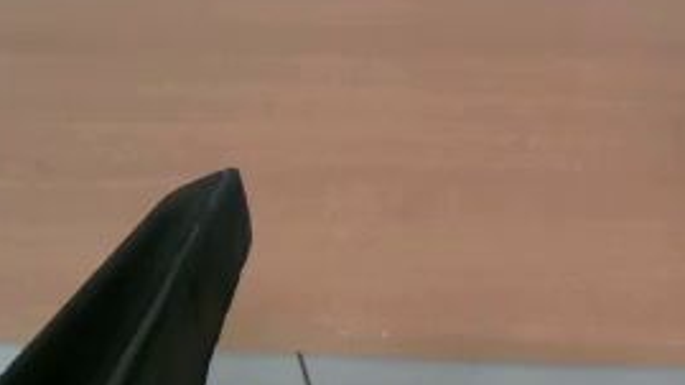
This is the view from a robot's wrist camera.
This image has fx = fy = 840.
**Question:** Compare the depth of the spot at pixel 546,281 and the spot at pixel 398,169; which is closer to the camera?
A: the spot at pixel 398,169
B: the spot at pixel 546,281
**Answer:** B

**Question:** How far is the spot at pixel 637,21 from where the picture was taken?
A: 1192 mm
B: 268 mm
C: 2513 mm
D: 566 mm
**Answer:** D

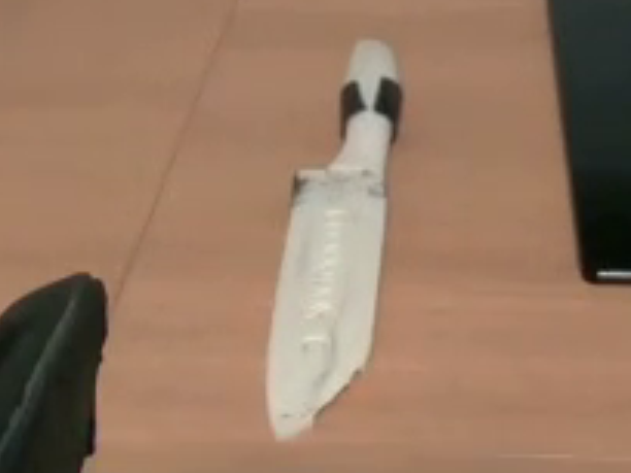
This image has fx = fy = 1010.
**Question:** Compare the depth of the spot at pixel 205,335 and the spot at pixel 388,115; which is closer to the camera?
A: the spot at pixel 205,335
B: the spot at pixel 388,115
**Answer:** A

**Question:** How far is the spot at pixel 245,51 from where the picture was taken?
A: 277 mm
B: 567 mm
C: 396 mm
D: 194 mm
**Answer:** B

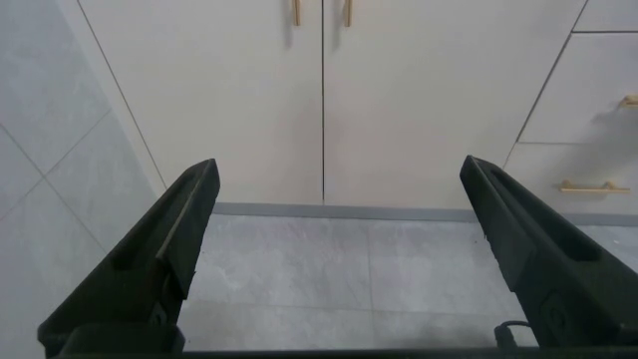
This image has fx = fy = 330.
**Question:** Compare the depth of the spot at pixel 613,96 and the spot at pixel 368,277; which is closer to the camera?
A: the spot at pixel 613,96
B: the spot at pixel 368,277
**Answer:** A

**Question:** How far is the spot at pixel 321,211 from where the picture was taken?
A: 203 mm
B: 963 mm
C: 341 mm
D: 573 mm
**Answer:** B

